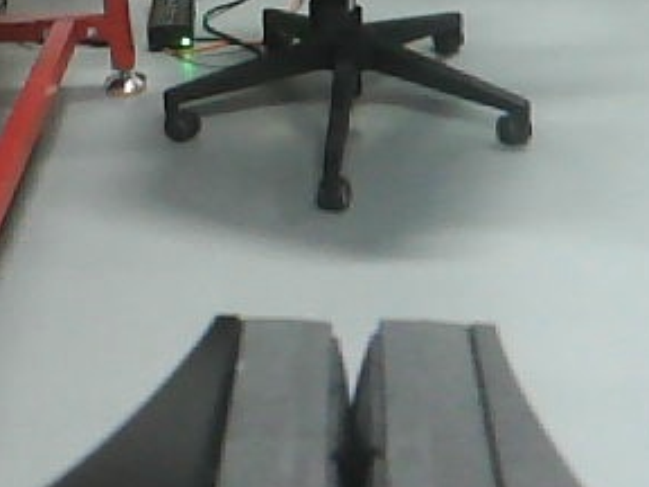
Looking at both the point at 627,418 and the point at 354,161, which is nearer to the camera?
the point at 627,418

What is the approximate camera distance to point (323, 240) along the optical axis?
5.389 ft

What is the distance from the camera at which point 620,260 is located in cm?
159.2

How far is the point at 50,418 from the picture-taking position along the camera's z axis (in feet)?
4.430

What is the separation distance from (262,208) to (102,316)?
32.9cm

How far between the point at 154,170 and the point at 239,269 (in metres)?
0.323

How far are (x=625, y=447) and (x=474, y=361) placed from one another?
4.074ft

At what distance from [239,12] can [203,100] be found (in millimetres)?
385

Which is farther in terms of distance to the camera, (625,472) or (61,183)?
(61,183)

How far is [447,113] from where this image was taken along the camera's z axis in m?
1.959

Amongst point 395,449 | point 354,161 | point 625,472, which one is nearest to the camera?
point 395,449

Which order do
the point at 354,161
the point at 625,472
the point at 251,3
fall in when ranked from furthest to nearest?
the point at 251,3 → the point at 354,161 → the point at 625,472

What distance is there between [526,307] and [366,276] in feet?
0.737

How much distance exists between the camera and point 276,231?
1.668m

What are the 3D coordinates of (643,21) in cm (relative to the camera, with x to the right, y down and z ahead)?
(66.1, -46.1, 227.5)

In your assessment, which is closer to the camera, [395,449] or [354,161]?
[395,449]

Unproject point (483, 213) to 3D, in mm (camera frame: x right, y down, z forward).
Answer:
(242, -47, 1693)

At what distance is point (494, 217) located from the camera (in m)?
1.686

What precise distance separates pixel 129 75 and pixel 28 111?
0.366 m

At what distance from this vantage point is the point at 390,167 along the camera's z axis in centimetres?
181.4

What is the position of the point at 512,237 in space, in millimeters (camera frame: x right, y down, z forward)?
(277, -9, 1639)

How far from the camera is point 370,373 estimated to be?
0.382ft

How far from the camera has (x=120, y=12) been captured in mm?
1958
